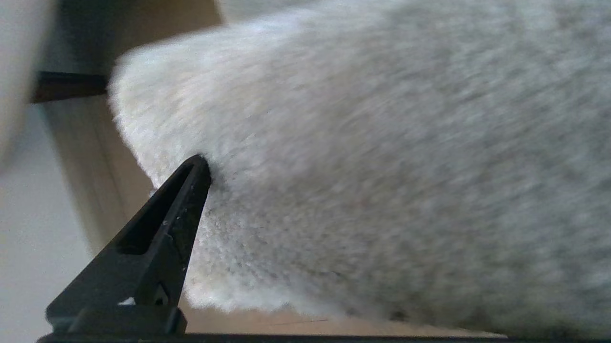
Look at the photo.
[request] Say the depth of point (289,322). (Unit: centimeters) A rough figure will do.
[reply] 36 centimeters
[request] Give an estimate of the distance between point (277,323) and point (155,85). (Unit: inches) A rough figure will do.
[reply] 13 inches
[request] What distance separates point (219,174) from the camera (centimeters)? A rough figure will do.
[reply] 11 centimeters
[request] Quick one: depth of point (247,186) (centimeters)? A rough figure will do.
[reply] 11 centimeters
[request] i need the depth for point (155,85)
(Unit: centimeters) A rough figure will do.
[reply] 11 centimeters
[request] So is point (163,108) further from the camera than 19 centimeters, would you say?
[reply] No
